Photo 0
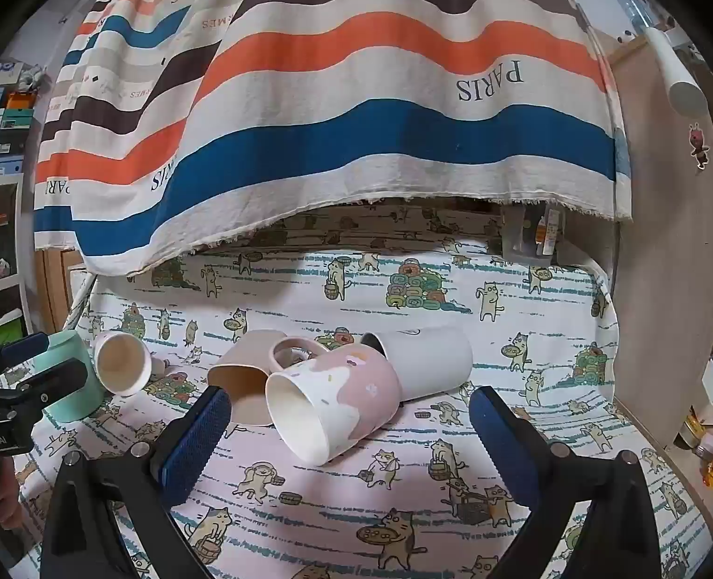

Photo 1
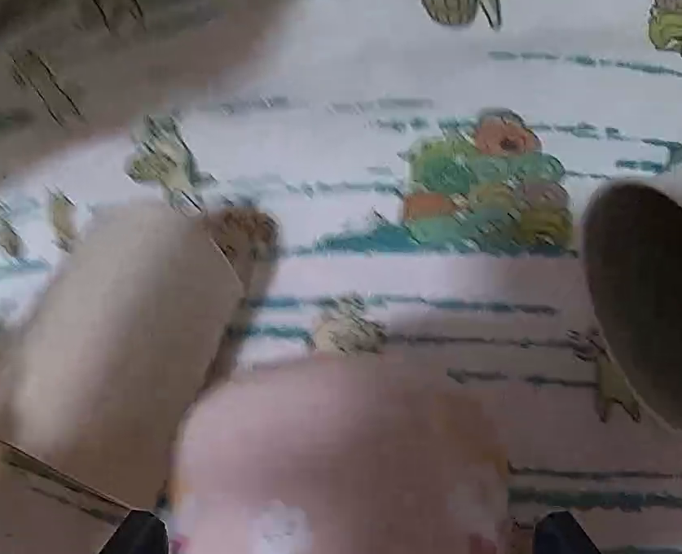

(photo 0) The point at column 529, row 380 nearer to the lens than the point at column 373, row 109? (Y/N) N
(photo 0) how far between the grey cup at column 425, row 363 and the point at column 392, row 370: Roughly 0.048 metres
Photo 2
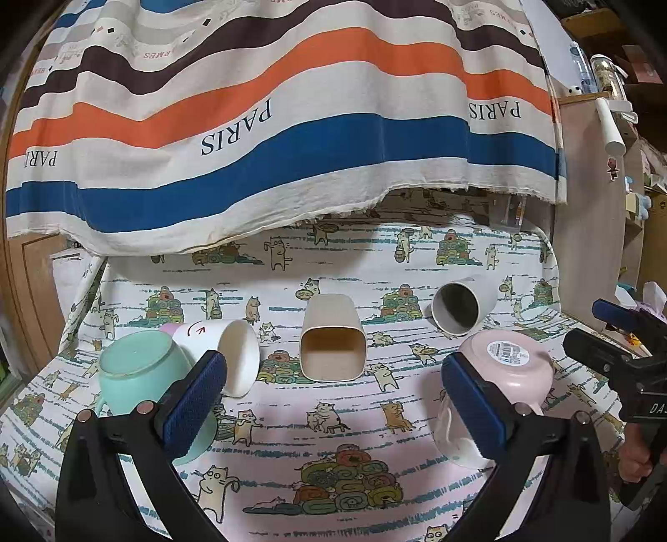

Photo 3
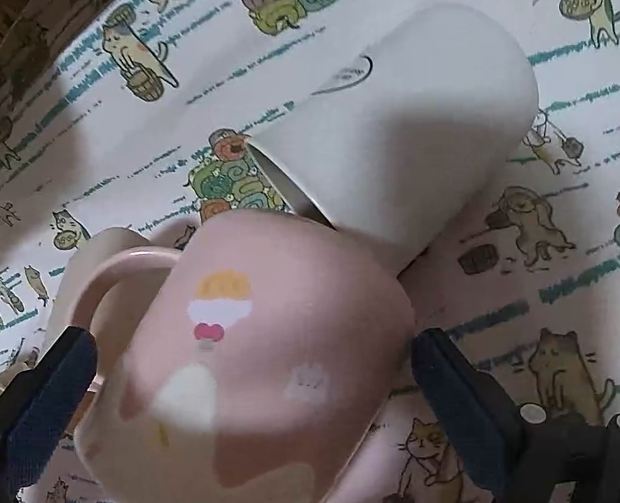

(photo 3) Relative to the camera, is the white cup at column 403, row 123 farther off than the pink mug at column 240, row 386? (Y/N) Y
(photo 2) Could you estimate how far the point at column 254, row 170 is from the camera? Roughly 0.263 metres
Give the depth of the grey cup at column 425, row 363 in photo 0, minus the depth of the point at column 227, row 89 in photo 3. 0.082 metres
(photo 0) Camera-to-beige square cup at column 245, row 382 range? Roughly 0.293 metres
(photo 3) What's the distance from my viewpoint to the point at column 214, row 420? Roughly 0.080 metres
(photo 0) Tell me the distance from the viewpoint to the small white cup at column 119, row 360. Roughly 0.271 metres
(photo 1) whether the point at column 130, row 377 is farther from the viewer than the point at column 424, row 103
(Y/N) N
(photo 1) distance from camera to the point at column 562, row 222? Roughly 0.201 metres
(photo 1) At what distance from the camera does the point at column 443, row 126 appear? Roughly 0.196 metres
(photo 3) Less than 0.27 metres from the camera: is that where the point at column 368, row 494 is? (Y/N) Y
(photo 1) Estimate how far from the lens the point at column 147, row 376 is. Roughly 0.154 metres
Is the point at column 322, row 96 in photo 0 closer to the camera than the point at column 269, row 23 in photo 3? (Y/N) N
